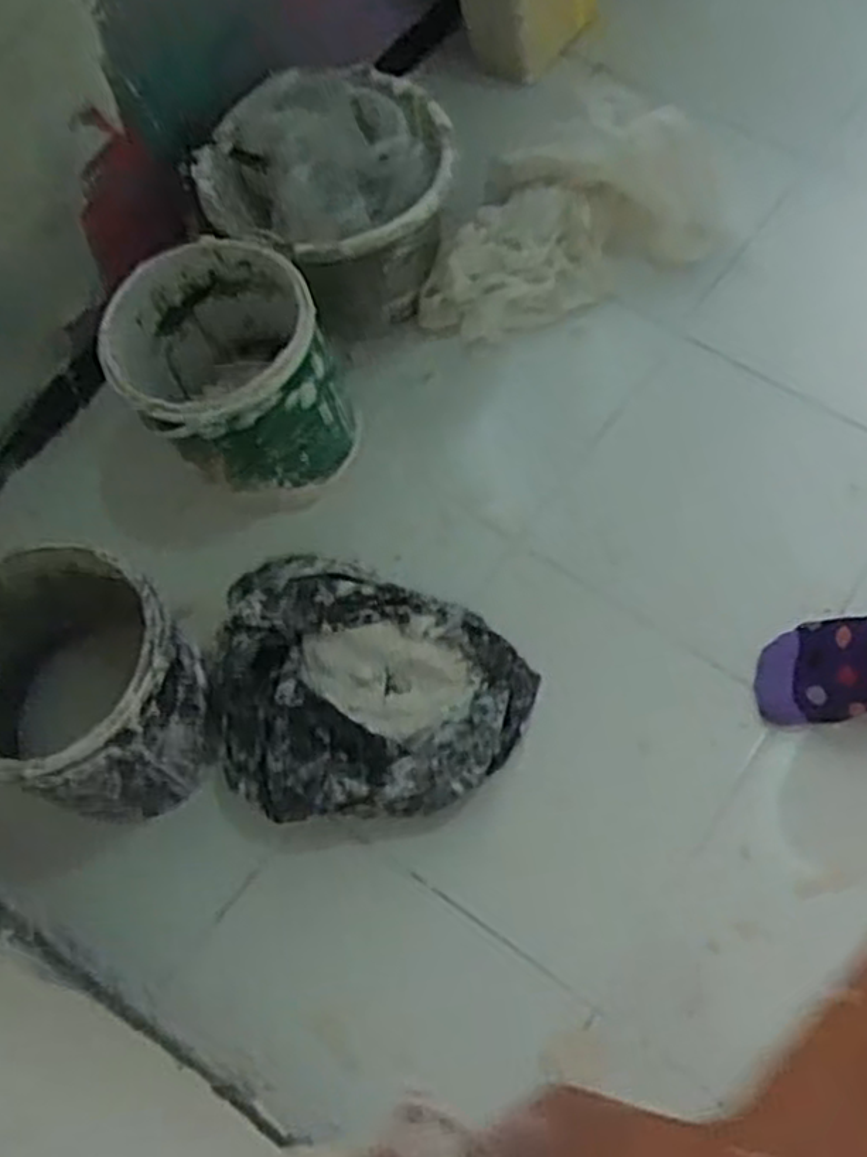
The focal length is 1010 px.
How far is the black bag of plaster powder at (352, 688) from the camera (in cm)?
88.8
